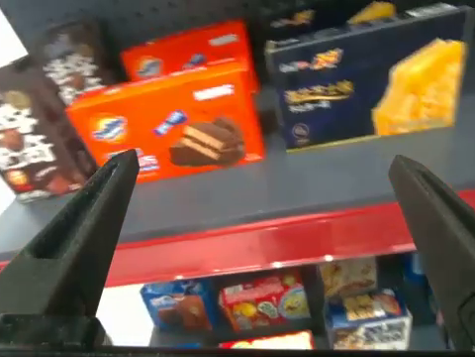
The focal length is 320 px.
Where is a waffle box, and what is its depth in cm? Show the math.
Location: (367, 75)
Edges: (277, 97), (464, 60)
Apparent size = sqrt((464 - 277)**2 + (97 - 60)**2) = 191 px
True size ~ 16.2 cm
Depth = focal length * true size / apparent size = 320 * 16.2 / 191 = 27.1 cm
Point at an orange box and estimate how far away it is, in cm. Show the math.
Location: (180, 117)
Edges: (86, 145), (254, 108)
Apparent size = sqrt((254 - 86)**2 + (145 - 108)**2) = 172 px
True size ~ 17.4 cm
Depth = focal length * true size / apparent size = 320 * 17.4 / 172 = 32.4 cm
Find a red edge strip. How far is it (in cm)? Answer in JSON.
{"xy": [364, 231], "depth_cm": 26.1}
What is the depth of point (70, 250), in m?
0.079
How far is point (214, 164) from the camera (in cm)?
33.7
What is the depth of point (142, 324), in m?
0.692
